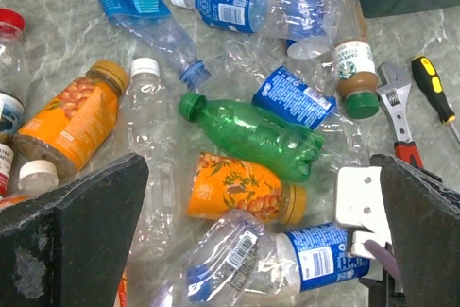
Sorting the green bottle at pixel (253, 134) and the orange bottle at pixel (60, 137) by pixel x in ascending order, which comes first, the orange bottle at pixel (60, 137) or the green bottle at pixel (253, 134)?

the orange bottle

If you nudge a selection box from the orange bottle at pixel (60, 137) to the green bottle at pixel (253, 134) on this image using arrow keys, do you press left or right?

right

